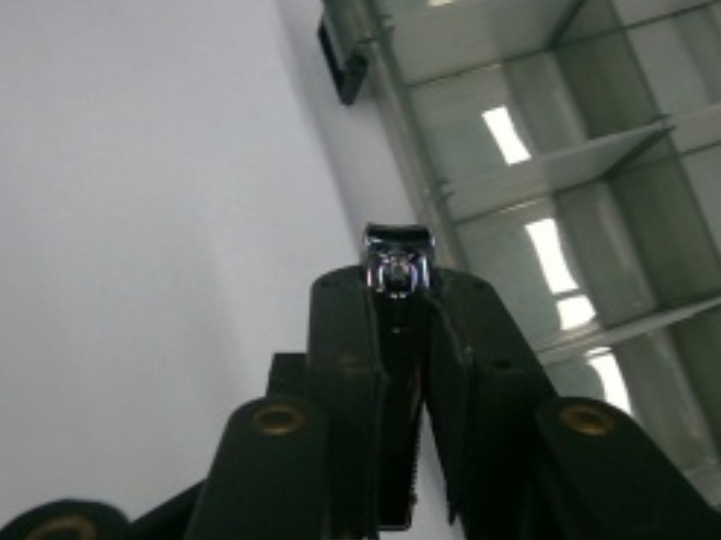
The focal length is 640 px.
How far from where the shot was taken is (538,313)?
0.653 ft

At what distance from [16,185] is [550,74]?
0.178 m

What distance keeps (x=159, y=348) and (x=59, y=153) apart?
72 mm

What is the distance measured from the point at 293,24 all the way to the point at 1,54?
0.319 feet

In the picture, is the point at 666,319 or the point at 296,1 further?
the point at 296,1

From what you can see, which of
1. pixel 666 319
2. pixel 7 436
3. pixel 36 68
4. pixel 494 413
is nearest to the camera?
pixel 494 413

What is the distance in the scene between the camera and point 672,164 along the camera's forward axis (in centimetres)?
17.3

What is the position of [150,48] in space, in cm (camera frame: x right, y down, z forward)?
(-7.0, -7.4, 21.0)

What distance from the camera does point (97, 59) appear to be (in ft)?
0.684

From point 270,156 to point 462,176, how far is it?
63 millimetres

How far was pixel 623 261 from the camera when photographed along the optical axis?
8.02 inches

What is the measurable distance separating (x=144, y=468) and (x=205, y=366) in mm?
34

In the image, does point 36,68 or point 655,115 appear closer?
point 655,115

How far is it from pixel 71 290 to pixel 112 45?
83 mm

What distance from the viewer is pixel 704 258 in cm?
17.1

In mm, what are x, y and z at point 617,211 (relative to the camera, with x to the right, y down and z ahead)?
(82, -19, 206)

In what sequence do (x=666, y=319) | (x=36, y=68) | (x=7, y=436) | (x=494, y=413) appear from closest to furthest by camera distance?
(x=494, y=413), (x=666, y=319), (x=7, y=436), (x=36, y=68)

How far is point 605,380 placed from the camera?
195 mm

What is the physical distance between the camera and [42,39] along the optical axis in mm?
209

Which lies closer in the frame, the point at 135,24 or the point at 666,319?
the point at 666,319

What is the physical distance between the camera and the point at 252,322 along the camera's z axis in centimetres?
19.4

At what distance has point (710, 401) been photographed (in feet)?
0.614

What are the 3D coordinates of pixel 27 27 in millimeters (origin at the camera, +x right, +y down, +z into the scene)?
(-111, -81, 210)
